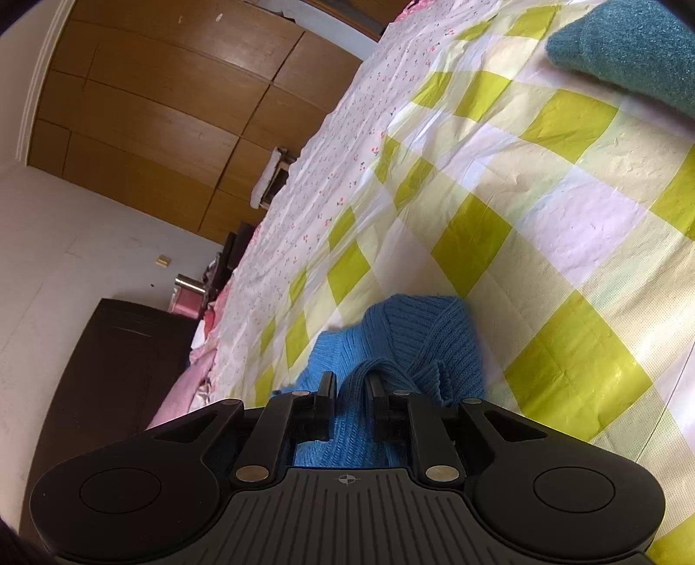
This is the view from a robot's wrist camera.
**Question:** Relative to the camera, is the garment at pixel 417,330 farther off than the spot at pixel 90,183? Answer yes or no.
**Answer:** No.

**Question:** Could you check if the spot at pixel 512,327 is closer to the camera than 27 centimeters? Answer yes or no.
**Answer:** Yes.

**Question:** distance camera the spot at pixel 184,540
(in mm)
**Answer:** 36 millimeters.

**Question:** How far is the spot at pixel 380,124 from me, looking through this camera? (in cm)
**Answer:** 44 centimeters.

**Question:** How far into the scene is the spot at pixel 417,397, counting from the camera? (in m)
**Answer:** 0.09 meters.

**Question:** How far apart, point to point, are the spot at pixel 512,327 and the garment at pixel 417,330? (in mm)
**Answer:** 63 millimeters.

